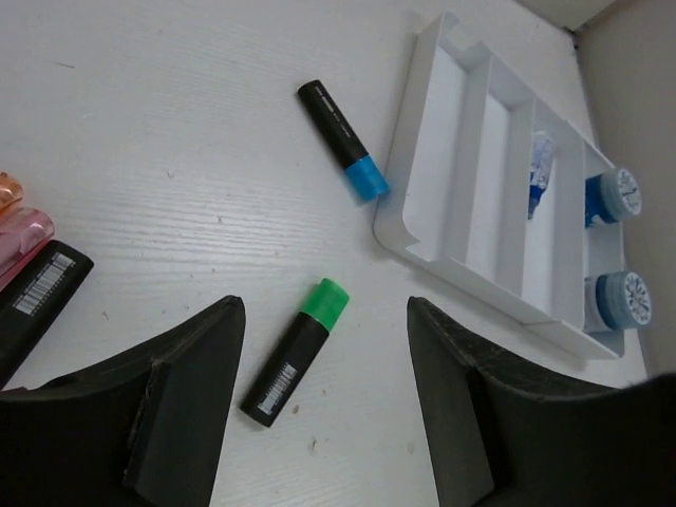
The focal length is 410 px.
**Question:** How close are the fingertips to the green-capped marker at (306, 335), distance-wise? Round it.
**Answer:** Close to 13 cm.

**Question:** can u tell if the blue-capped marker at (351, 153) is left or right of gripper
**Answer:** right

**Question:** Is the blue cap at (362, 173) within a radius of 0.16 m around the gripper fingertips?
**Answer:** no

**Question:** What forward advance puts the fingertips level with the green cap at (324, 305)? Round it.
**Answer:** Something like 7 cm.

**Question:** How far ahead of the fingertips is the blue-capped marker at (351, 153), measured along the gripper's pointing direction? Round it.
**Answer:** The blue-capped marker at (351, 153) is 19 cm ahead.

